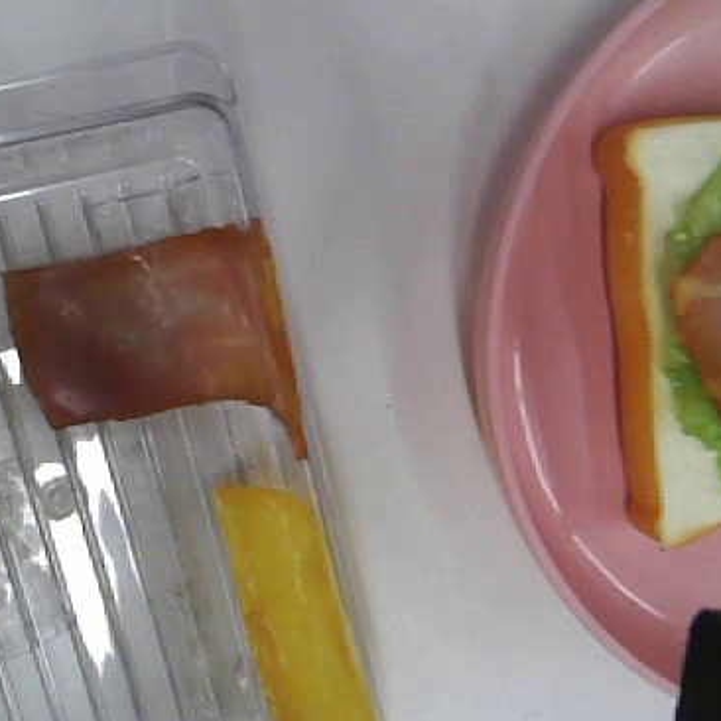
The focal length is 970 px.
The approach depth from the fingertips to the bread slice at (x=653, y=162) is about 5.8 in.
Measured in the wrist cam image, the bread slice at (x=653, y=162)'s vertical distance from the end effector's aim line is 1.9 in up.
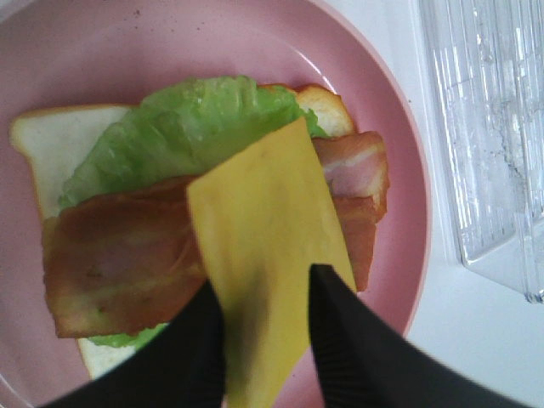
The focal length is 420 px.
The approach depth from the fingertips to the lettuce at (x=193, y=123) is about 1.7 in.
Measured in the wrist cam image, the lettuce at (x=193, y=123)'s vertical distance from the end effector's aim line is 1.6 in up.
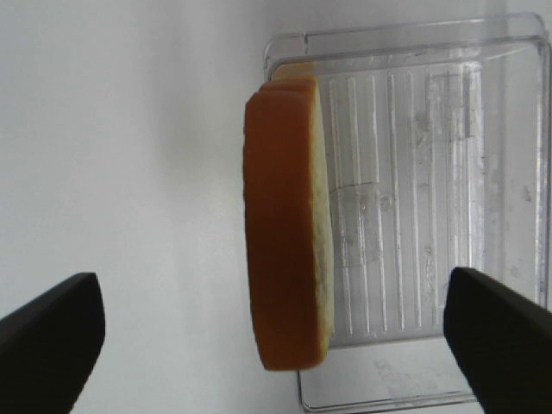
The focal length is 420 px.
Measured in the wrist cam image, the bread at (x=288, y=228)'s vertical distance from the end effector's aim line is 0.8 in up.
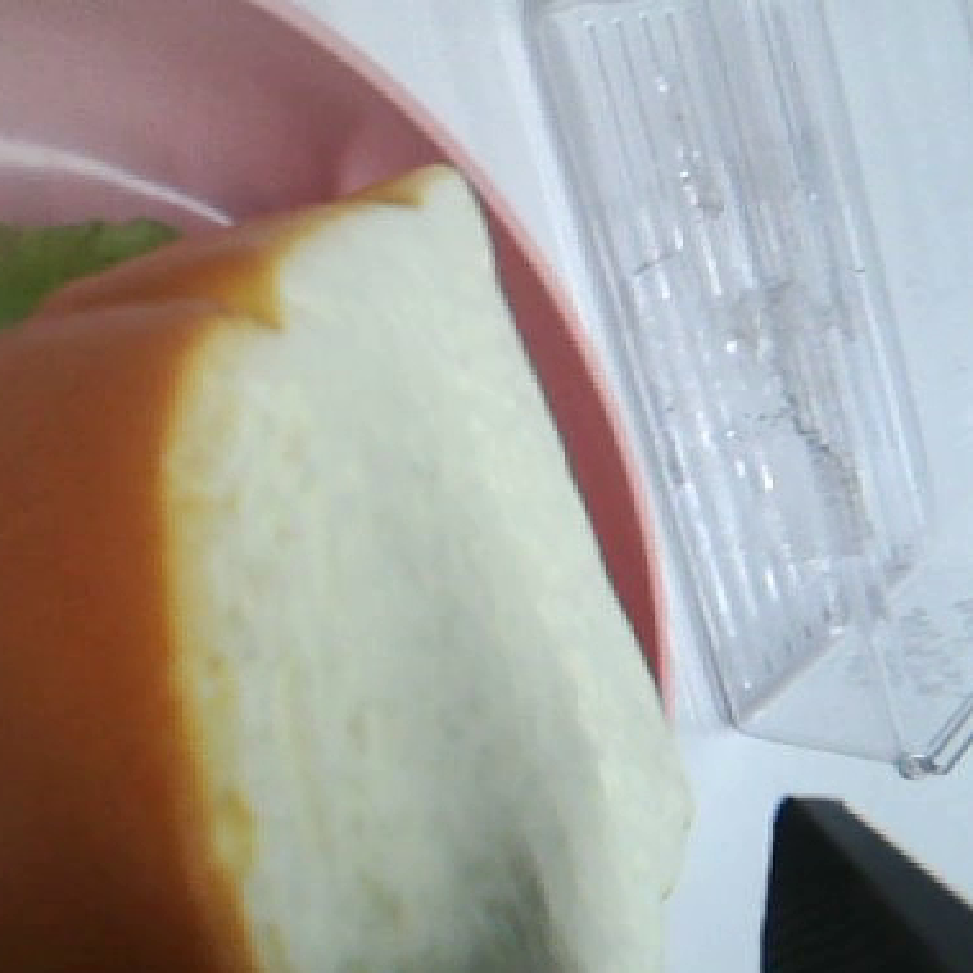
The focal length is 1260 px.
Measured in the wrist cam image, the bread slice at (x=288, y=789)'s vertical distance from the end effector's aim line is 1.3 in up.
